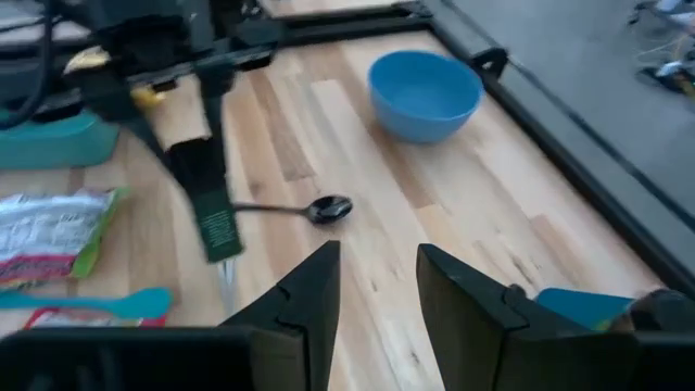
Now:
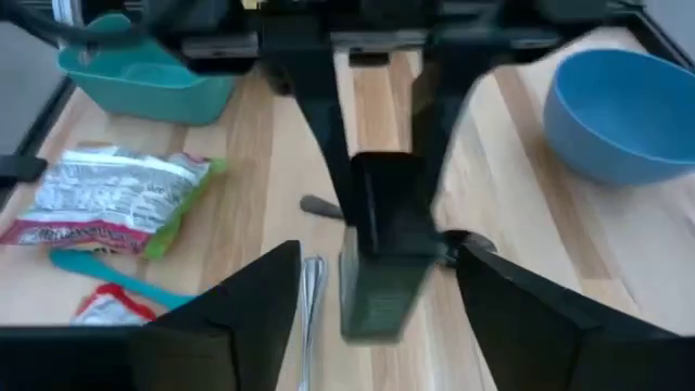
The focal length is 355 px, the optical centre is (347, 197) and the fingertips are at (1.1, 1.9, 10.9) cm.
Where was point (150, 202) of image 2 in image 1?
[68, 229]
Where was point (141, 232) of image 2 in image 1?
[66, 256]
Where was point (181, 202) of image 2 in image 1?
[97, 224]
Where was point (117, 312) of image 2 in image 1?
[61, 320]
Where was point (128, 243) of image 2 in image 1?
[55, 269]
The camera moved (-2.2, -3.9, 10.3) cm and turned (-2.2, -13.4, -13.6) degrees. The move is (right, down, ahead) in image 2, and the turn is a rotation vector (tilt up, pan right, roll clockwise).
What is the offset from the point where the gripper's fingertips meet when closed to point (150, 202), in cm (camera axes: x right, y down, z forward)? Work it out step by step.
In image 1: (68, 229)
Lens distortion: small
With the camera's turn undone = (68, 229) rotated by (2.2, 13.4, 13.6) degrees = (184, 163)
Disparity in y = 163 - 202 = -39 px
Pixels from centre = 163 - 197 = -34 px
Depth = (focal length × move down - pixels from centre × move ahead) / disparity = (355 × (-3.9) - (-34) × 10.3) / (-39) = (-1384.5 - (-350.2)) / (-39) = -1034.3 / (-39) = 26.5 cm
Right of the camera ≈ -14.9 cm
Down from the camera ≈ 0.4 cm
Offset = (right, down, depth) - fingertips = (-14.9, 0.4, 26.5) - (1.1, 1.9, 10.9) = (-16.0, -1.5, 15.6) cm
Would closing now pinch that exact spot? no
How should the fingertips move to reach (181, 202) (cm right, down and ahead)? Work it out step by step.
In image 1: (97, 224)
Lens distortion: small
With the camera's turn undone = (97, 224) rotated by (2.2, 13.4, 13.6) degrees = (207, 165)
Disparity in y = 165 - 202 = -37 px
Pixels from centre = 165 - 197 = -32 px
Depth = (focal length × move down - pixels from centre × move ahead) / disparity = (355 × (-3.9) - (-32) × 10.3) / (-37) = (-1384.5 - (-329.6)) / (-37) = -1054.9 / (-37) = 28.5 cm
Right of the camera = (x - centre x) × depth / focal length = (181 - 347) × 28.5 / 355 = -13.3 cm
Down from the camera = (y - centre y) × depth / focal length = (202 - 197) × 28.5 / 355 = 0.4 cm
Offset = (right, down, depth) - fingertips = (-13.3, 0.4, 28.5) - (1.1, 1.9, 10.9) = (-14.4, -1.5, 17.6) cm
Would closing now pinch that exact spot? no
